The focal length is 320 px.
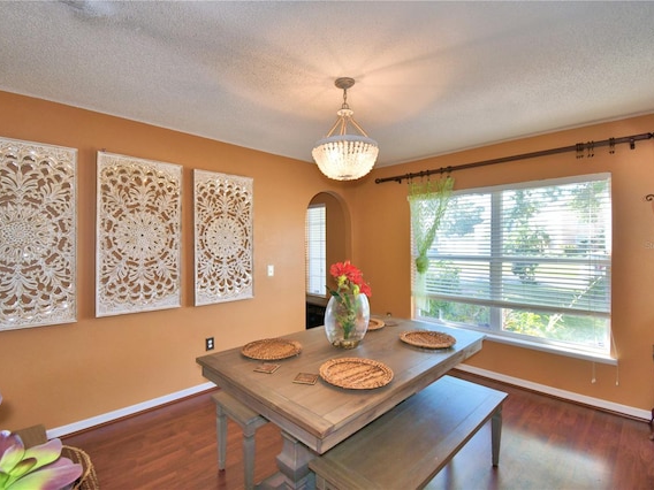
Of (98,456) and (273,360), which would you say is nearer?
(273,360)

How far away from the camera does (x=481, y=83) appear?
83.6 inches

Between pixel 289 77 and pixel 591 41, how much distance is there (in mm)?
1647

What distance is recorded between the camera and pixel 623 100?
7.87ft

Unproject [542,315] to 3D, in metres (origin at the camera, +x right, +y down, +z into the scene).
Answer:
(2.08, 0.68, 3.11)

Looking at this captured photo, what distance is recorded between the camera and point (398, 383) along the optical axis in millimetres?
1456

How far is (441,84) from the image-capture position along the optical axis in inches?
83.6

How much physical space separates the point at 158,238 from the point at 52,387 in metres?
1.30

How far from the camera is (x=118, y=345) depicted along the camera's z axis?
254 cm

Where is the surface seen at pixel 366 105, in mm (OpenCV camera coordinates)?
(299, -1069, 2419)

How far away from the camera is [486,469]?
6.70 feet

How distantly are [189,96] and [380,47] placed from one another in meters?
1.38

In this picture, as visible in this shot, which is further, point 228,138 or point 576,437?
point 228,138

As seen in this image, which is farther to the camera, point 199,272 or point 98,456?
point 199,272

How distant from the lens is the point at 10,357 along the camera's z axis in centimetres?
210

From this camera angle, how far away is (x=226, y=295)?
318 centimetres

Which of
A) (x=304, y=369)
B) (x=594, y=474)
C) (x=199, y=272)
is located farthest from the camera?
(x=199, y=272)

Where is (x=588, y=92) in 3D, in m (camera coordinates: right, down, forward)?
(1.84, -1.07, 2.27)

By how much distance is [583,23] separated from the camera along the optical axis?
155 cm

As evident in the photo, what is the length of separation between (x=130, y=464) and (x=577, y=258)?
3.85m

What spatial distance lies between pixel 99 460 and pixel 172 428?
49 centimetres

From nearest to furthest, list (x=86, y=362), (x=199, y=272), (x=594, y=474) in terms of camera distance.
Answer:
1. (x=594, y=474)
2. (x=86, y=362)
3. (x=199, y=272)

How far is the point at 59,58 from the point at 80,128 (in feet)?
2.45
